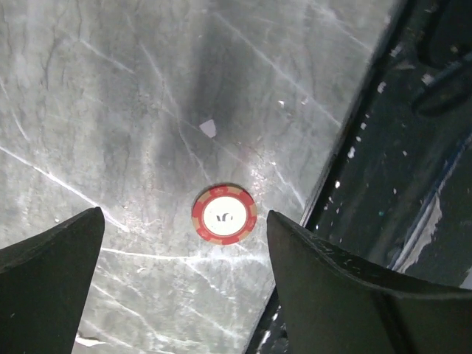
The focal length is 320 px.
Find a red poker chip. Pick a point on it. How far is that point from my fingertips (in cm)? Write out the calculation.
Where the fingertips would meet: pixel (183, 216), depth ≈ 14.9 cm
Red poker chip: pixel (224, 206), depth ≈ 19.3 cm
Ahead = object depth - fingertip depth = 19.3 - 14.9 = 4.4 cm
Right of the fingertips ≈ 2.3 cm
Down from the fingertips ≈ -0.1 cm
Distance = √(ahead² + right² + down²) = √(4.4² + 2.3² + (-0.1)²) = 5.0 cm
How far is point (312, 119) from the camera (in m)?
0.179
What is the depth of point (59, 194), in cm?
19.0
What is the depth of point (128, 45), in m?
0.163
